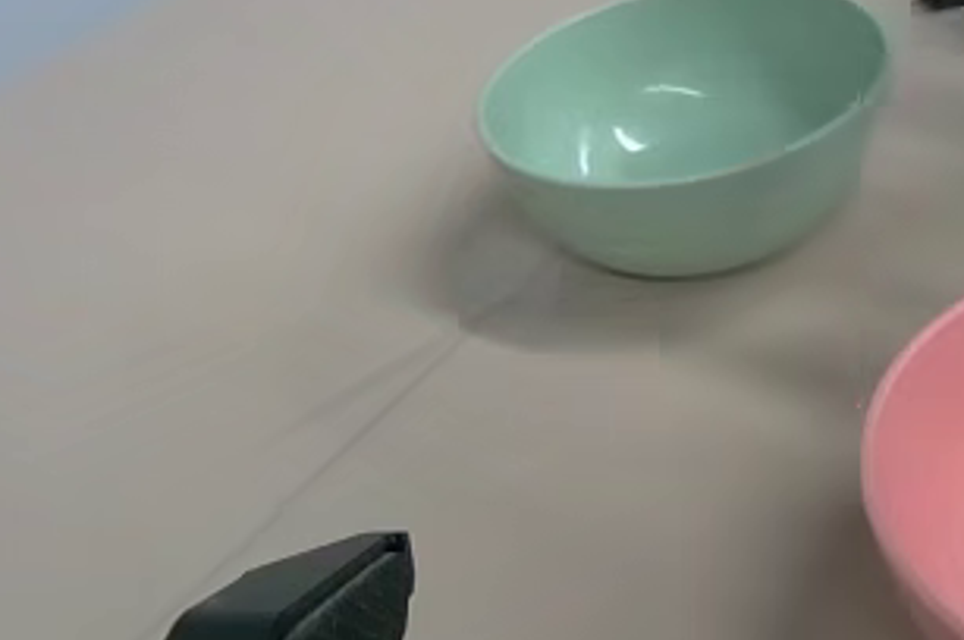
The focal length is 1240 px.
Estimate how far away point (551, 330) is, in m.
0.363
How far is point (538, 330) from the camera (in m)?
0.365
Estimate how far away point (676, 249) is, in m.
0.351
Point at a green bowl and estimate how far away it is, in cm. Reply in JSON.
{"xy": [676, 130], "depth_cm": 42.0}
